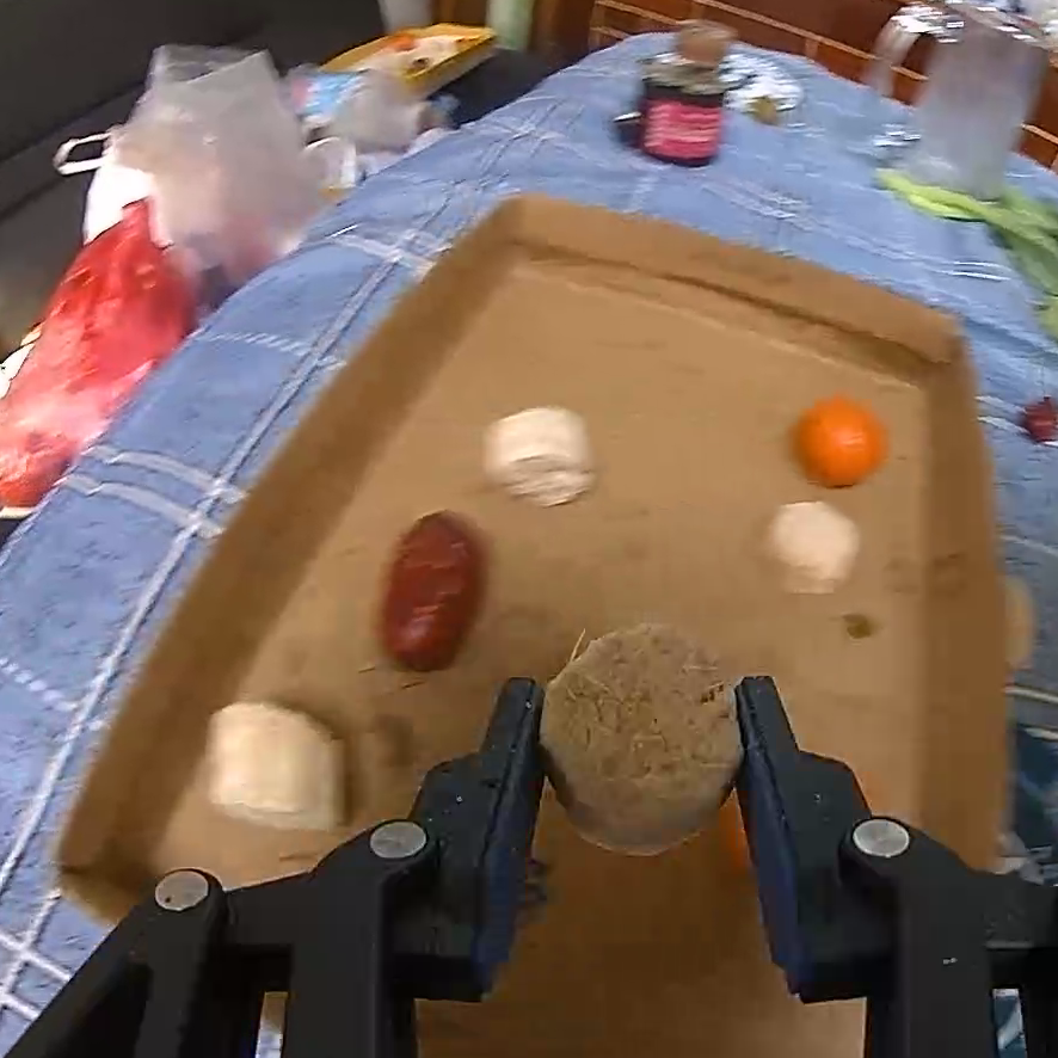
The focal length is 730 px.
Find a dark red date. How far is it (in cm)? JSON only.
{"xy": [434, 594], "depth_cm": 18.2}
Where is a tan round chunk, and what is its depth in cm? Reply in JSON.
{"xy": [639, 717], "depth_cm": 10.4}
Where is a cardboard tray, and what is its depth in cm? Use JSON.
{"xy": [639, 1029], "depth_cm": 14.2}
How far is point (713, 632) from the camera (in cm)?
21.6
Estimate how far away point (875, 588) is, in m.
0.238
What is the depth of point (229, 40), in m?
0.800
